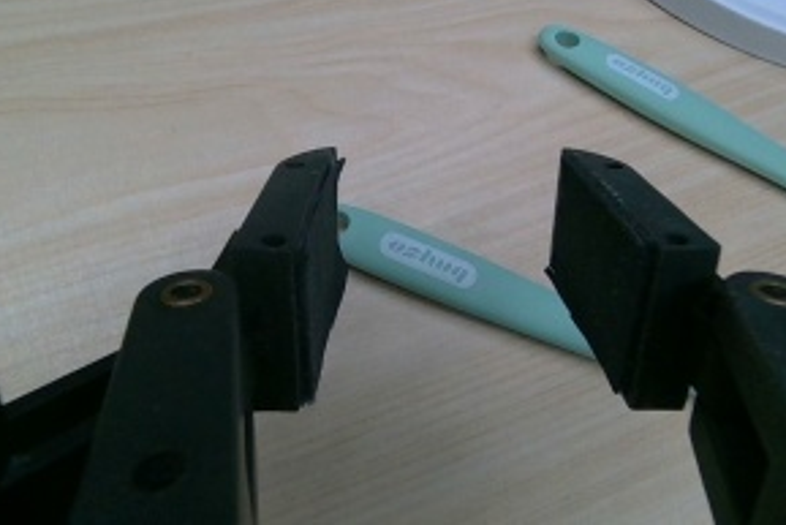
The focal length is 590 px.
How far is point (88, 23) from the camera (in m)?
0.17
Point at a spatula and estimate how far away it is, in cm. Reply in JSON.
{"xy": [705, 123], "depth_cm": 17.8}
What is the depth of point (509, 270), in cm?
14.6
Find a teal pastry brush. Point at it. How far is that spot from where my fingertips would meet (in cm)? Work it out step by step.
Where the fingertips would meet: pixel (463, 209), depth ≈ 11.2 cm
Teal pastry brush: pixel (452, 273), depth ≈ 14.2 cm
Ahead = object depth − fingertip depth = 14.2 − 11.2 = 3.0 cm
Right of the fingertips ≈ 0.0 cm
Down from the fingertips ≈ 1.6 cm
Distance = √(ahead² + right² + down²) = √(3.0² + 0.0² + 1.6²) = 3.4 cm
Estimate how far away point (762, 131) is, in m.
0.19
